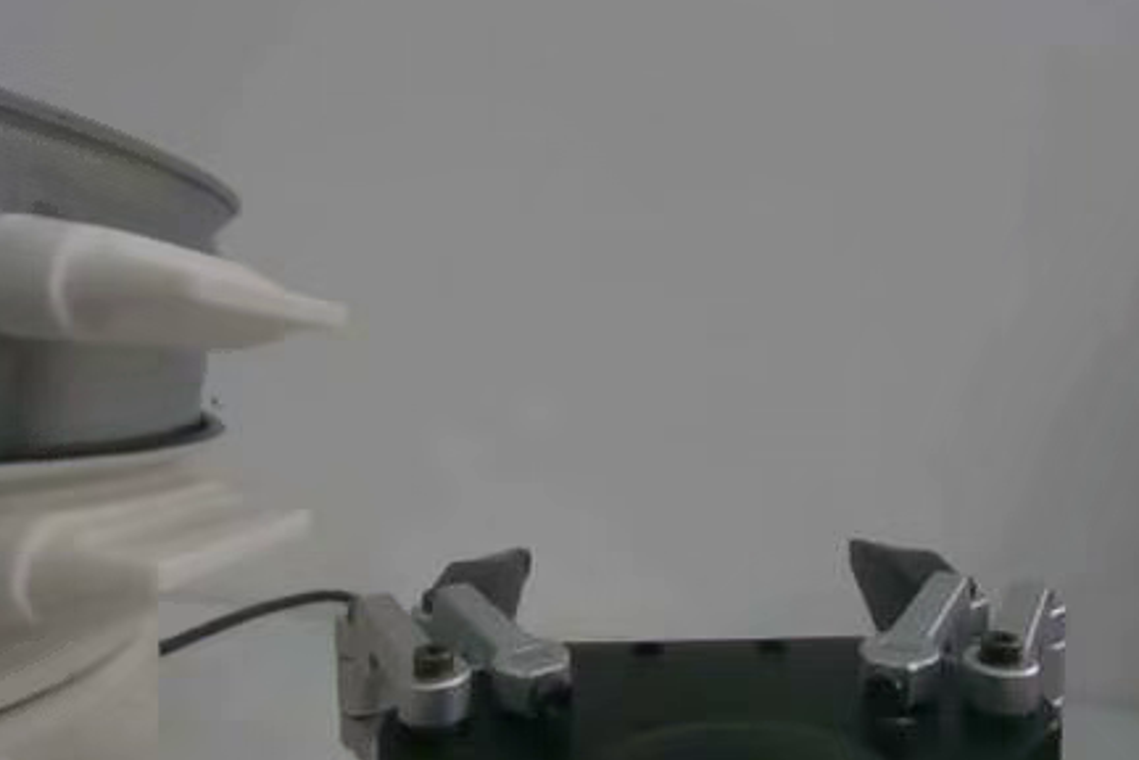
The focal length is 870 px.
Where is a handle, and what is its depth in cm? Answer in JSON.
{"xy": [64, 281], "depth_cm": 16.7}
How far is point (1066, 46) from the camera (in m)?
0.570
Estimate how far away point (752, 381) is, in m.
0.562
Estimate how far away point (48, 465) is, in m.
0.178
